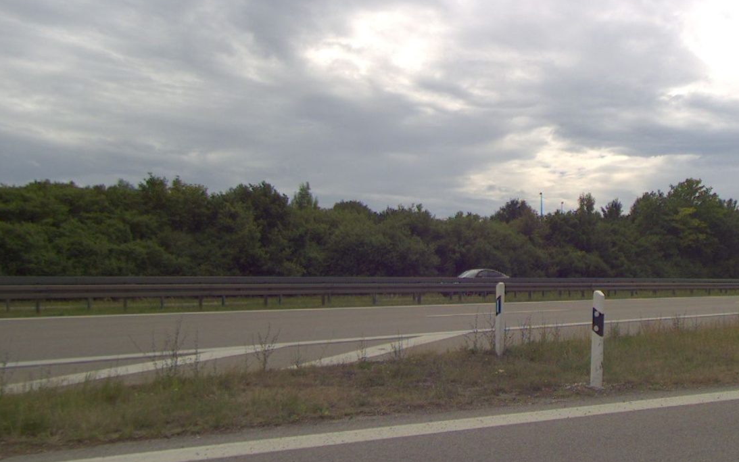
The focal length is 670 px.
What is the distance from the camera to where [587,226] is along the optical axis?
64016 mm

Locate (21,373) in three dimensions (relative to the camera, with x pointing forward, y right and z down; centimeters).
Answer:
(812, -391, 157)

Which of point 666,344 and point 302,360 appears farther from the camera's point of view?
point 666,344

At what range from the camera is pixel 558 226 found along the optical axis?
6434 cm

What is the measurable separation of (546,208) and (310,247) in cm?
3075

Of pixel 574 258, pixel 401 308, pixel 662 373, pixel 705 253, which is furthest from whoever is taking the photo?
pixel 705 253

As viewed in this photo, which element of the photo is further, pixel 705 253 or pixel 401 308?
pixel 705 253

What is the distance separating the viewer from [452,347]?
962 centimetres

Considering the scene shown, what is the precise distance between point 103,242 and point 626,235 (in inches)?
2011

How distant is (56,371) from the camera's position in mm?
8124

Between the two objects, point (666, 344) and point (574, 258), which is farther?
point (574, 258)

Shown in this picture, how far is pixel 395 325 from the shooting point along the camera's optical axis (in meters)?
13.5

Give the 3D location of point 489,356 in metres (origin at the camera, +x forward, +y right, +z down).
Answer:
(9.03, 1.67, 1.66)

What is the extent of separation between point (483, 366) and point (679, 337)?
4735mm

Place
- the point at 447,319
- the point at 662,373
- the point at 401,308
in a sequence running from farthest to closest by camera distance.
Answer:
the point at 401,308 → the point at 447,319 → the point at 662,373

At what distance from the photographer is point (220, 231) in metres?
42.2

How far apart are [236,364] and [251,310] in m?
9.52

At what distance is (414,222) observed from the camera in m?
56.5

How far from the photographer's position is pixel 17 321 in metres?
14.1

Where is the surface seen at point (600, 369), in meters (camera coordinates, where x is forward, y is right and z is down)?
(8.20, 2.95, 1.71)

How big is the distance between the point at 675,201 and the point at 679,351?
71.8 metres

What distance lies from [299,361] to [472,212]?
56.1m

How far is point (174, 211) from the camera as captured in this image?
42.7m
